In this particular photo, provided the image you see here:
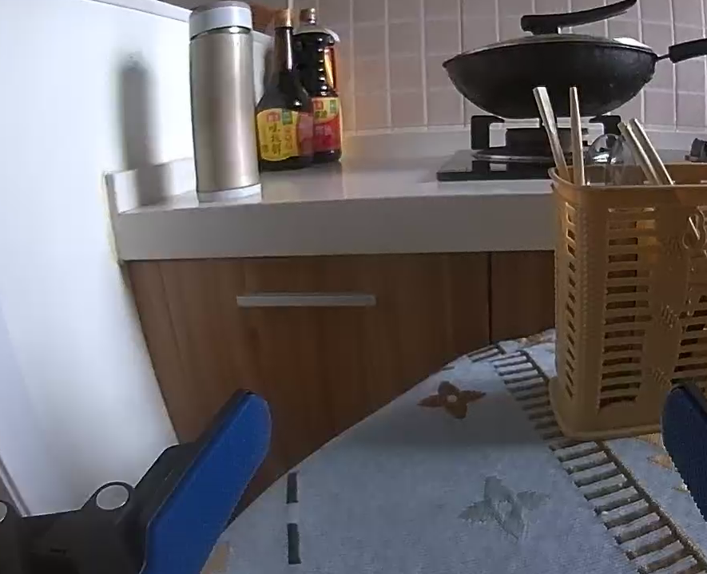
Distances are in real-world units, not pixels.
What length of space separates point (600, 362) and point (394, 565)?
0.145 metres

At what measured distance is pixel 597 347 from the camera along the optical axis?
0.741 feet

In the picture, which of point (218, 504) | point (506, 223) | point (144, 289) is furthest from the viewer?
point (144, 289)

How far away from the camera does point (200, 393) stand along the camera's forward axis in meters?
0.556

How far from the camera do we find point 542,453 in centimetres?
24.3

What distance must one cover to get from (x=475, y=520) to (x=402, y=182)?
363 millimetres

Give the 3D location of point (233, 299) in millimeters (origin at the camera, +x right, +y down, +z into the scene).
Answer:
(-124, 14, 494)

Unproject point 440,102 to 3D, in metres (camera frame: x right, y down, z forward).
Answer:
(0.164, -0.368, 0.922)

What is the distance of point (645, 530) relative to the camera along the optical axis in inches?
6.86

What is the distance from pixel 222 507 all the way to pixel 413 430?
0.206 metres

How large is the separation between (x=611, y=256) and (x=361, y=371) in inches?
12.55

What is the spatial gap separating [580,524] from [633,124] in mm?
189

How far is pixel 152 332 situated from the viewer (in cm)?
54.4

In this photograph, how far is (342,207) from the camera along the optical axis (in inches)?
16.62

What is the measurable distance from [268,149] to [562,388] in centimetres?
63.3

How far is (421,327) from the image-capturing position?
1.494ft

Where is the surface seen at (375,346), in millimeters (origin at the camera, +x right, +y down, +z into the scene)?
(21, 58, 474)

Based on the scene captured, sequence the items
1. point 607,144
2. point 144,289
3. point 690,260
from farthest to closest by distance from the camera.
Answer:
point 607,144, point 144,289, point 690,260

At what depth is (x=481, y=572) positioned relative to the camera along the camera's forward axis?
0.180 m

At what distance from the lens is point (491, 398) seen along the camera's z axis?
11.88 inches

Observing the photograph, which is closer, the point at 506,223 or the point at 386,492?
the point at 386,492

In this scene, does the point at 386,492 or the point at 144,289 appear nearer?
the point at 386,492

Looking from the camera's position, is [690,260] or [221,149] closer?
[690,260]
